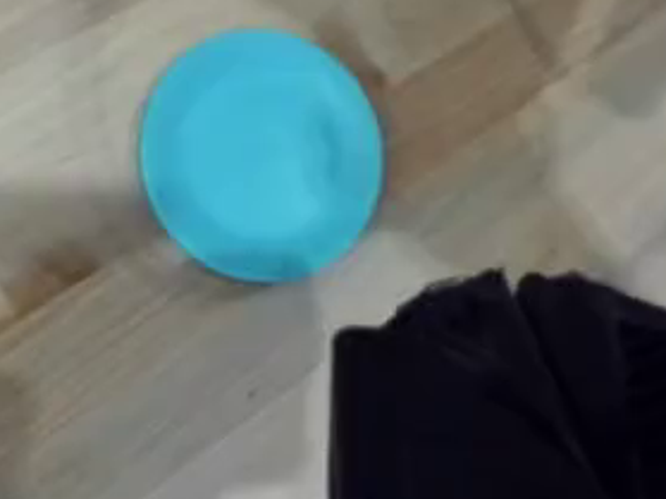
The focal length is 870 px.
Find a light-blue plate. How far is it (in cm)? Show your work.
Position in the image: (259, 127)
Edges: (262, 32), (262, 280)
Apparent span = 280 - 32 = 248 px
Physical span ~ 11.3 cm
Depth = focal length * physical span / apparent span = 870 * 11.3 / 248 = 39.6 cm
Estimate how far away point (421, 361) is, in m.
0.159
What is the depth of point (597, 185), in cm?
47.0
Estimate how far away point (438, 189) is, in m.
0.433
